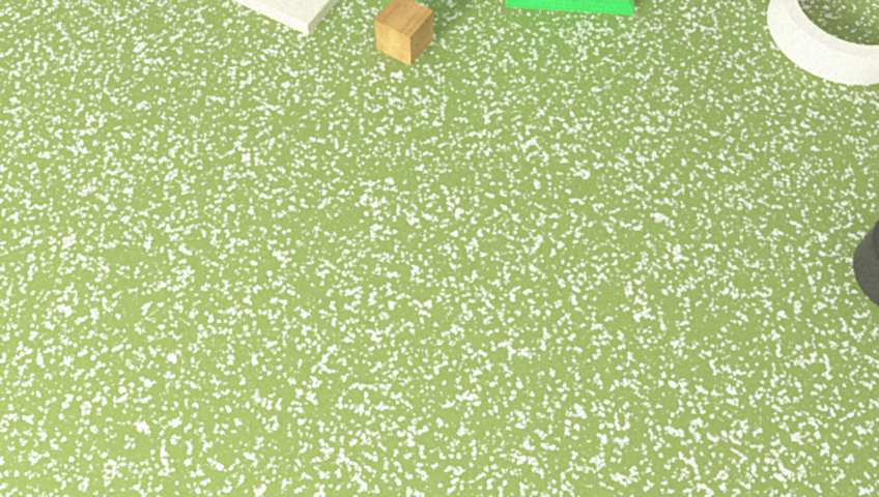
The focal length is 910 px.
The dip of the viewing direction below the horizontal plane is 61 deg.
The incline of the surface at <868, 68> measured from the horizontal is 90 deg.
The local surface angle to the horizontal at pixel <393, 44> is 90 deg.
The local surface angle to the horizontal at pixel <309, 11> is 1 deg.
